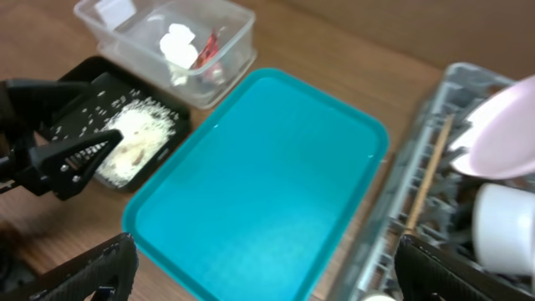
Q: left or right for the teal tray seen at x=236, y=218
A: Left
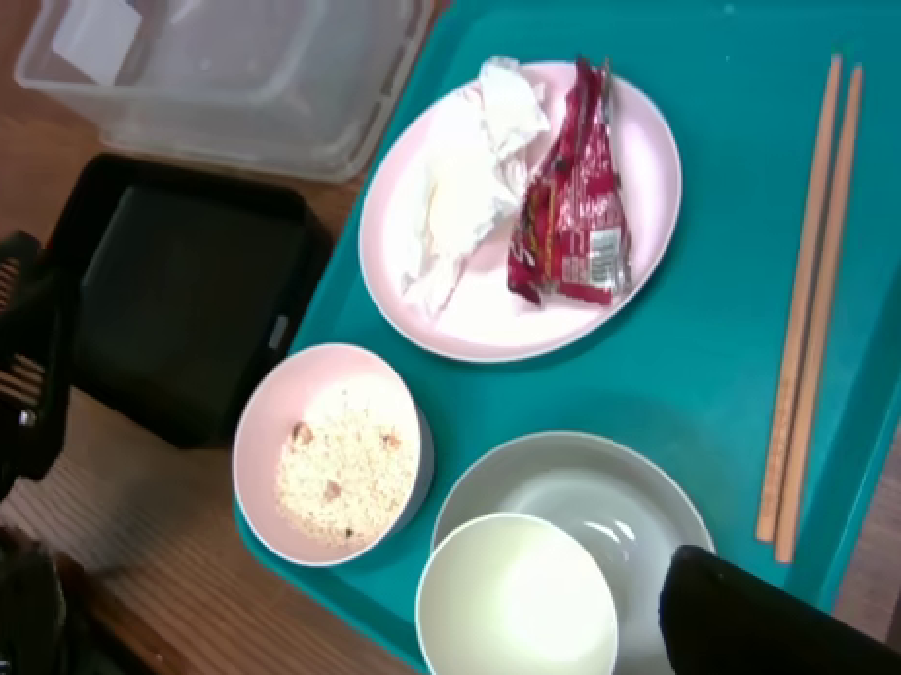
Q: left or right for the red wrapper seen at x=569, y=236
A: Right
